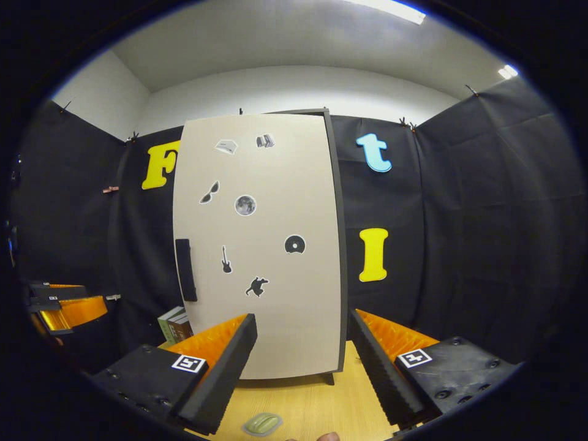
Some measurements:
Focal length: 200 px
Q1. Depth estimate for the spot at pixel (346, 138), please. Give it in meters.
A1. approx. 0.97 m

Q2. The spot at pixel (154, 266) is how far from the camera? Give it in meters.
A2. approx. 0.74 m

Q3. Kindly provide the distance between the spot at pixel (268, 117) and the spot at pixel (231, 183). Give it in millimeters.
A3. approx. 200 mm

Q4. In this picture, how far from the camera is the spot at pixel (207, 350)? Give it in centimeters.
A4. approx. 8 cm

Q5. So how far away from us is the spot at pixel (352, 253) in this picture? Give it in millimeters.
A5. approx. 934 mm

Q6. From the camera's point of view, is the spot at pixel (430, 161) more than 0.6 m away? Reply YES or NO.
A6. YES

